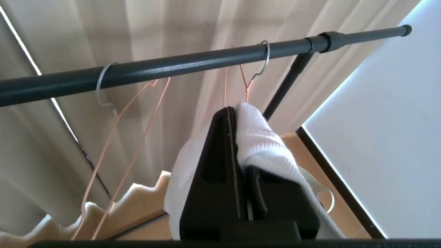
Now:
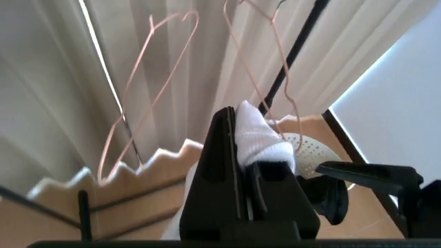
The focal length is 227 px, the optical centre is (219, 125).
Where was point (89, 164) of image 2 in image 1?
[51, 212]
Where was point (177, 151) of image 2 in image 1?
[153, 185]
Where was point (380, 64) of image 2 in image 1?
[346, 85]
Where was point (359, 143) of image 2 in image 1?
[332, 159]
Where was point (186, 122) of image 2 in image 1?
[161, 154]
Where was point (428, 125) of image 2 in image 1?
[392, 142]
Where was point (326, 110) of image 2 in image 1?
[299, 127]
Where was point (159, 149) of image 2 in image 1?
[133, 184]
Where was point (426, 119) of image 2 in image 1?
[390, 137]
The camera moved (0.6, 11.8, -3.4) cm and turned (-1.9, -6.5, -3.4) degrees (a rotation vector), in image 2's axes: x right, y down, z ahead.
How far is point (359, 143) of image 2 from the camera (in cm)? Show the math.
In image 1: (332, 159)
Lens distortion: small
With the camera's turn undone = (332, 159) rotated by (1.9, 6.5, 3.4) degrees = (363, 161)
Disparity in y = 161 - 143 = 18 px
Pixels from centre = 161 - 125 = 36 px
Depth = (focal length × move down - pixels from centre × move ahead) / disparity = (227 × 11.8 - 36 × (-3.4)) / 18 = (2678.6 - (-122.4)) / 18 = 2801 / 18 = 155.6 cm
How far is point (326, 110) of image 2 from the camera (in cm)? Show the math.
In image 1: (299, 127)
Lens distortion: small
With the camera's turn undone = (299, 127) rotated by (1.9, 6.5, 3.4) degrees = (329, 125)
Disparity in y = 125 - 110 = 15 px
Pixels from centre = 125 - 125 = 0 px
Depth = (focal length × move down - pixels from centre × move ahead) / disparity = (227 × 11.8 - 0 × (-3.4)) / 15 = (2678.6 - 0) / 15 = 2678.6 / 15 = 178.6 cm
